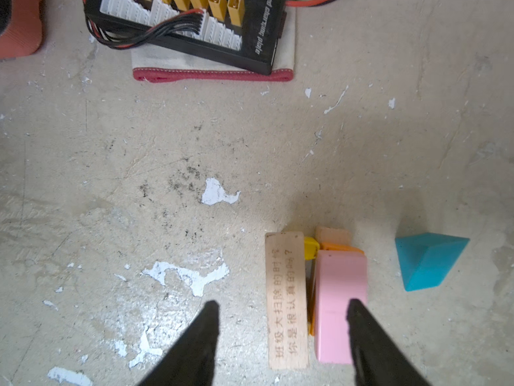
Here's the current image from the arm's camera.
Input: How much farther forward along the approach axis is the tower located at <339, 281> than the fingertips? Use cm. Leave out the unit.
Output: 3.5
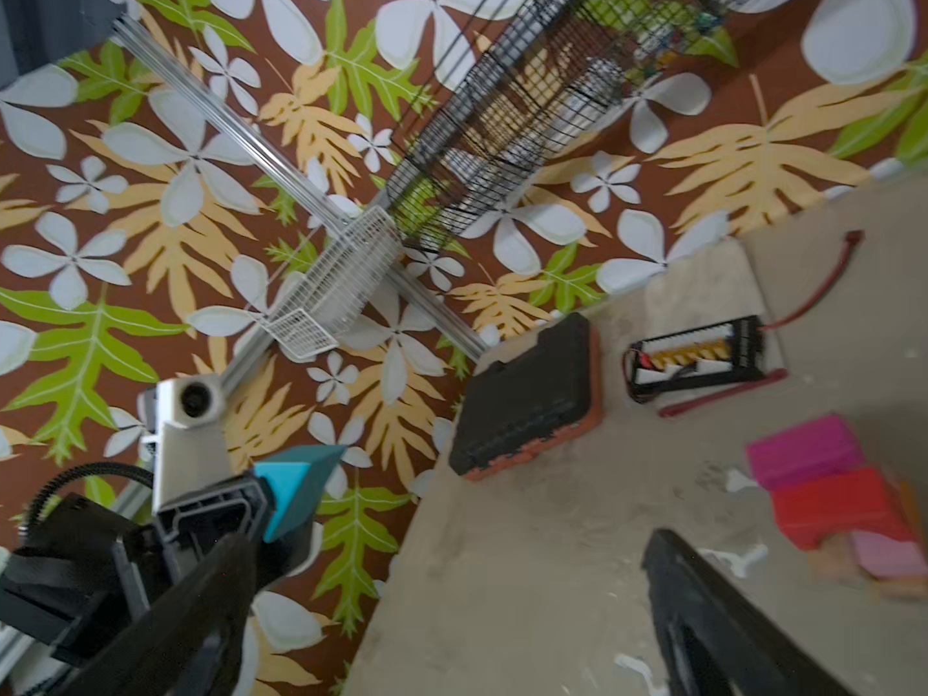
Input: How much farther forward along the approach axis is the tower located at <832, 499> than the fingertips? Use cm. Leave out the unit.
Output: 12.8
